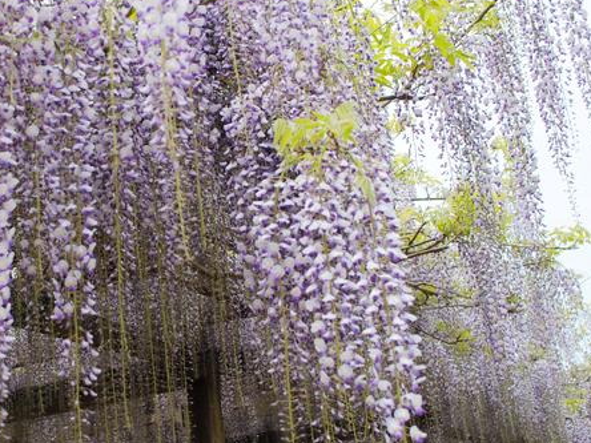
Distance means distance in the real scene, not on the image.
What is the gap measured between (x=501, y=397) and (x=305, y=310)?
4541mm

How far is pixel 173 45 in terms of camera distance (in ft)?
9.75

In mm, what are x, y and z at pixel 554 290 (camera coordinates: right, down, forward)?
(1975, 532, 7629)

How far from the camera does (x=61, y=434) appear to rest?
6975 mm

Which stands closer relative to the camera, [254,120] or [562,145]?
[254,120]

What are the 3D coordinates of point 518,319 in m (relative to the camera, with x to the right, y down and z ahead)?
(1.61, 0.72, 7.17)

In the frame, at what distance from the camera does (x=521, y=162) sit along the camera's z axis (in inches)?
213

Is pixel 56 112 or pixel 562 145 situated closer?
pixel 56 112

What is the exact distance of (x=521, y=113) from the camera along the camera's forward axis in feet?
17.0

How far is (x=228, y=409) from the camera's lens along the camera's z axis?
750cm

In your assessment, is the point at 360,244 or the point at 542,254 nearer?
the point at 360,244

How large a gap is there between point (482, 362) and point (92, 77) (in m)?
4.62

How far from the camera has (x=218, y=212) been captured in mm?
3979

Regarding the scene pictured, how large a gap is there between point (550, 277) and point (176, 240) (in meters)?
4.42

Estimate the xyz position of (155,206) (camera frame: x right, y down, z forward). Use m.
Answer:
(-0.56, -0.06, 3.69)

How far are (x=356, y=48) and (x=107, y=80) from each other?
1153mm

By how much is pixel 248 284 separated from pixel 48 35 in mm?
1475

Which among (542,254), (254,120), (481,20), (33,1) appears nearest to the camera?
(33,1)

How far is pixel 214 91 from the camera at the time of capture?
3911mm

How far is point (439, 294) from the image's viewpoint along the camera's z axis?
258 inches

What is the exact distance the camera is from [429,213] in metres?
6.08

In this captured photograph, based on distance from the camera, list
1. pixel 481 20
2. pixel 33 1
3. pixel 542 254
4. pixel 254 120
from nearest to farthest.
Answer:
pixel 33 1, pixel 254 120, pixel 481 20, pixel 542 254

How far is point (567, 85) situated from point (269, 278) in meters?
2.70
